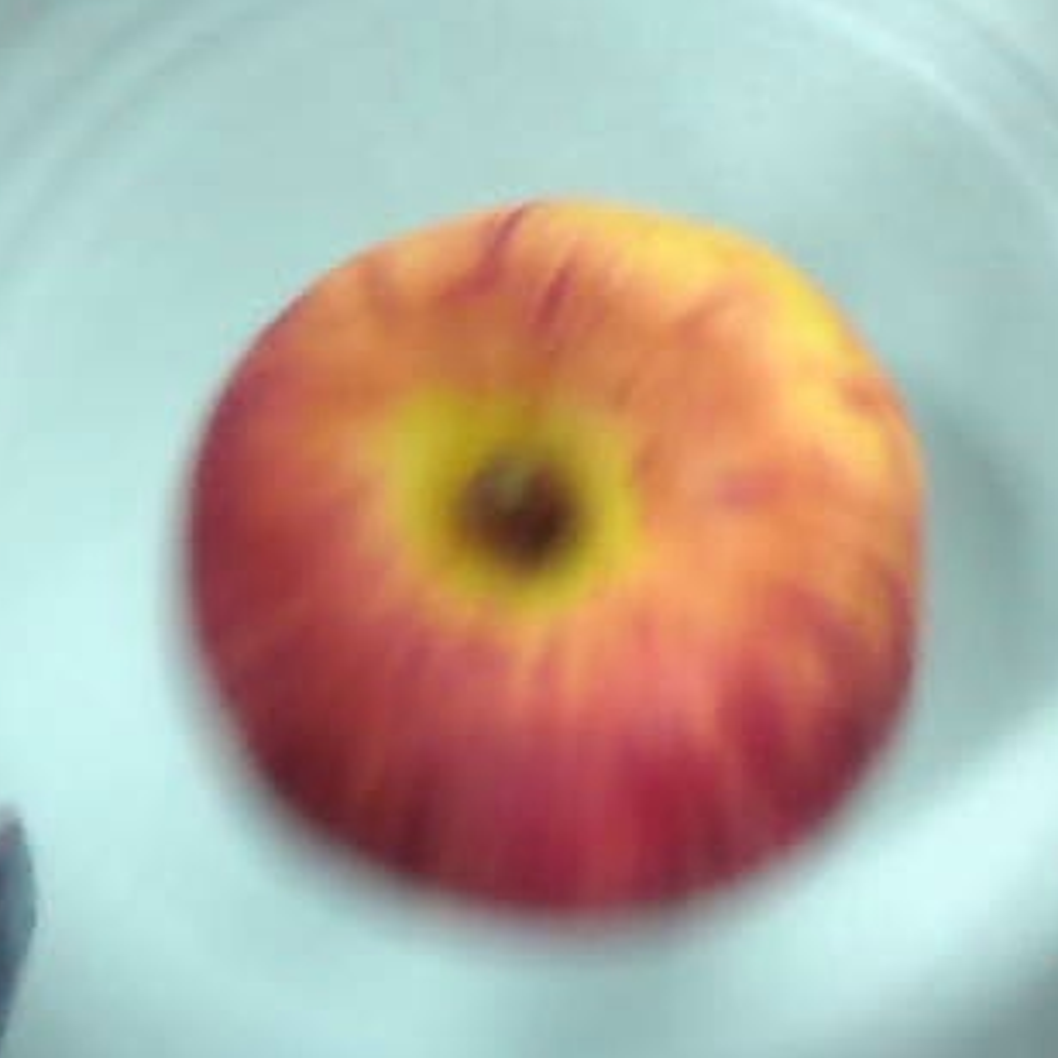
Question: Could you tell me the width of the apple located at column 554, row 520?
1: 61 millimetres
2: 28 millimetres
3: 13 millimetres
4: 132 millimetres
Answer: 1

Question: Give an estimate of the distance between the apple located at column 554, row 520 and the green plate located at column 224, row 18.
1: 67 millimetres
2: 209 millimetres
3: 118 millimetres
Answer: 3

